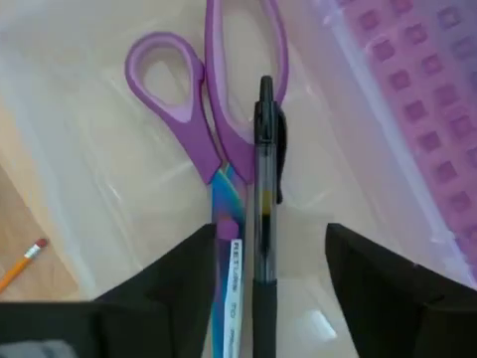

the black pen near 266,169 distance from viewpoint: 13.7 cm
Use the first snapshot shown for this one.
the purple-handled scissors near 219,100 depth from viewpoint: 14.2 cm
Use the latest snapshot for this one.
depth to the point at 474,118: 15.8 cm
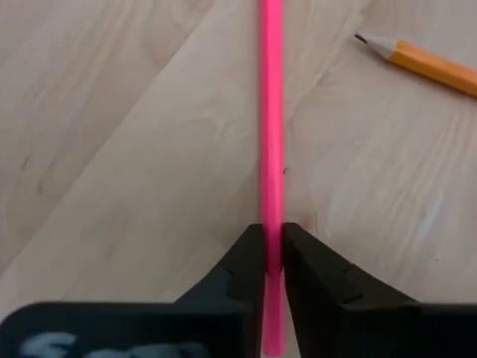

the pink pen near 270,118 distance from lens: 10.3 cm
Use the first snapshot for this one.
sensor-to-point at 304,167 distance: 14.7 cm
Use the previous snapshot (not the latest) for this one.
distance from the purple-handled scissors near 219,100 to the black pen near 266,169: 3.7 cm
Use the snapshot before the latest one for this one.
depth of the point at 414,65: 16.0 cm
